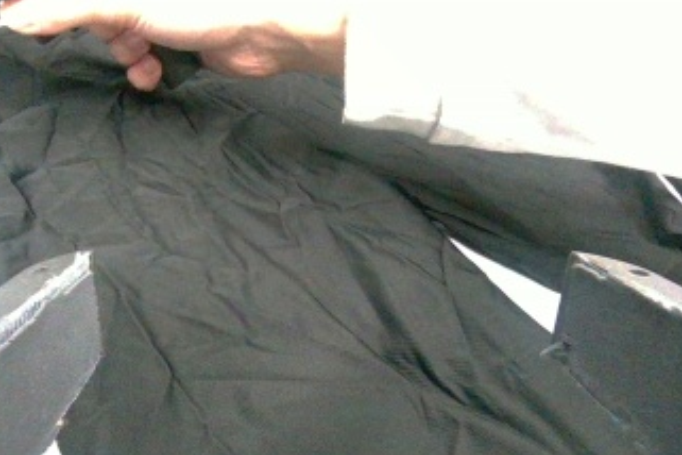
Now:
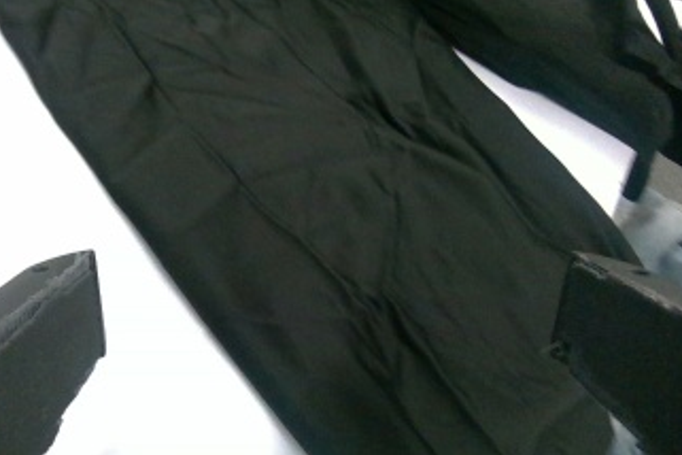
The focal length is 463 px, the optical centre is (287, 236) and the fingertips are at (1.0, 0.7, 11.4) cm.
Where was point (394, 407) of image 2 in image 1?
out of view
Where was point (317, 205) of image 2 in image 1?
out of view
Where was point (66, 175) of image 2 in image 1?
out of view
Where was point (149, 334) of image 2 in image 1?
out of view
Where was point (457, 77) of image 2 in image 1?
[503, 314]
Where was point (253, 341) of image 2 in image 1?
out of view
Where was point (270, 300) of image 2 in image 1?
out of view
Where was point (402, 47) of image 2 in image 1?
[435, 286]
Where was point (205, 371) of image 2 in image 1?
out of view
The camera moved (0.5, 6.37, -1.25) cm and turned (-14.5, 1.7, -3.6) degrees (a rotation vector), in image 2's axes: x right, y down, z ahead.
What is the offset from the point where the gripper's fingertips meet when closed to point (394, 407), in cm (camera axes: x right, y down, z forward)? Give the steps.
Match in image 1: out of view, so can't triangulate
Estimated depth ≈ 13.2 cm
Right of the camera = (x - centre x) × depth / focal length = (394 - 287) × 13.2 / 463 = 3.1 cm
Down from the camera = (y - centre y) × depth / focal length = (407 - 236) × 13.2 / 463 = 4.9 cm
From the fingertips = (right, down, depth) - fingertips = (3.1, 4.9, 13.2) - (1.0, 0.7, 11.4) = (2.1, 4.2, 1.8) cm
Between the fingers? no
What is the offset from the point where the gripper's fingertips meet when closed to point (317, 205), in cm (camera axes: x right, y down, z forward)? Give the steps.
Match in image 1: out of view, so can't triangulate
Estimated depth ≈ 16.5 cm
Right of the camera = (x - centre x) × depth / focal length = (317 - 287) × 16.5 / 463 = 1.1 cm
Down from the camera = (y - centre y) × depth / focal length = (205 - 236) × 16.5 / 463 = -1.1 cm
From the fingertips = (right, down, depth) - fingertips = (1.1, -1.1, 16.5) - (1.0, 0.7, 11.4) = (0.1, -1.8, 5.1) cm
Between the fingers? no
